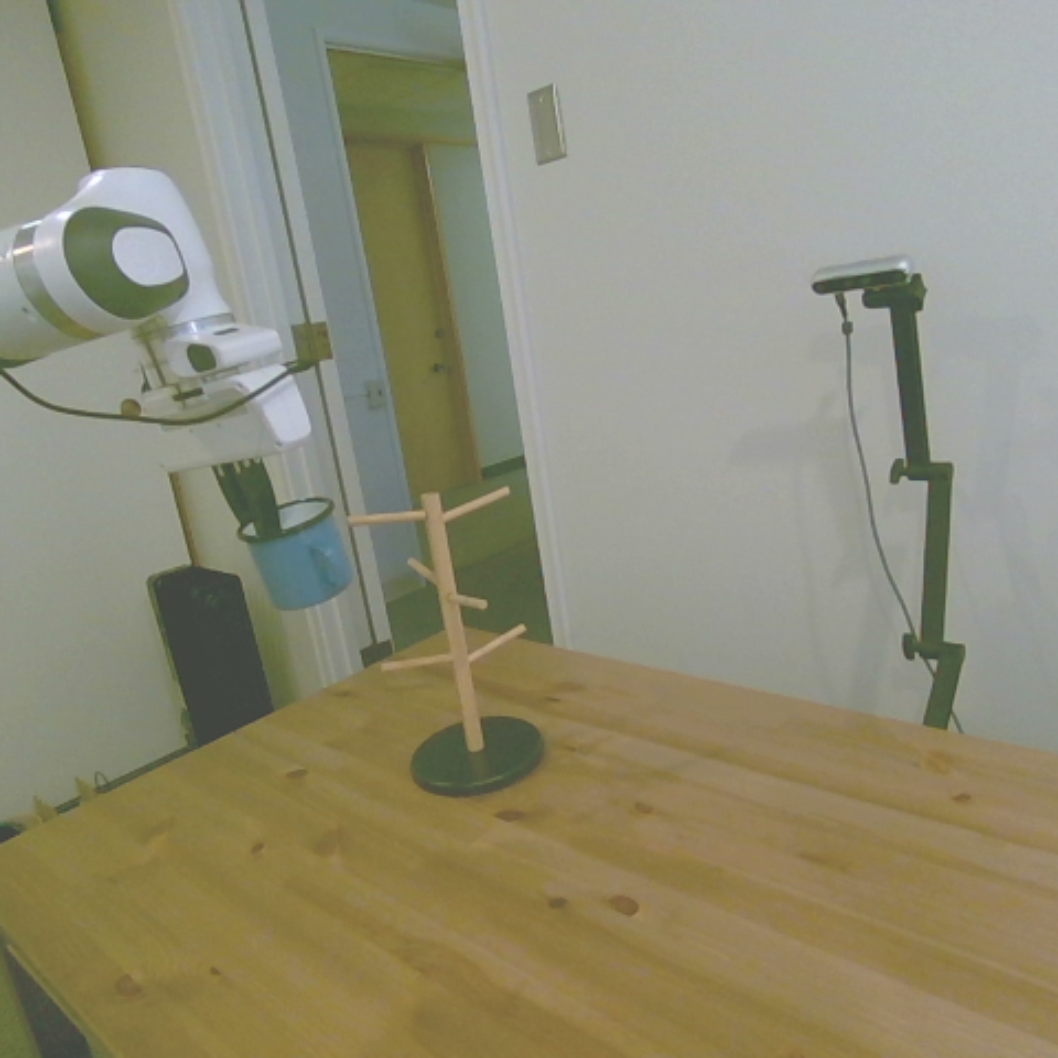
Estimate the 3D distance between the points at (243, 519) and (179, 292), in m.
0.215
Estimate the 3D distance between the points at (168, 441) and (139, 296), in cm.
19.6
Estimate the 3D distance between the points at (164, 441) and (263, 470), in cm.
11.1
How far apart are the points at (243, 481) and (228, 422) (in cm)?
6.1
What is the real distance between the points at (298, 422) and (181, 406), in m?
0.134
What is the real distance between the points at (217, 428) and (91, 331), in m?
0.131
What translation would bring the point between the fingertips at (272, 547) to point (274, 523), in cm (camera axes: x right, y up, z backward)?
0.6, 2.3, 1.0
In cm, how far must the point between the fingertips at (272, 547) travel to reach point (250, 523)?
3.2
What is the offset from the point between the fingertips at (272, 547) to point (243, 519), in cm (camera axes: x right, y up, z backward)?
-2.3, 2.7, 1.3
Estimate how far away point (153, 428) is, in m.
0.837
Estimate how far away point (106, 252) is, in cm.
64.5
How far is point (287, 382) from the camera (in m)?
0.751
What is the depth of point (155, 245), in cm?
68.5
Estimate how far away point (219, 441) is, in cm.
78.6
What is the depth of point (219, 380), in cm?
73.6
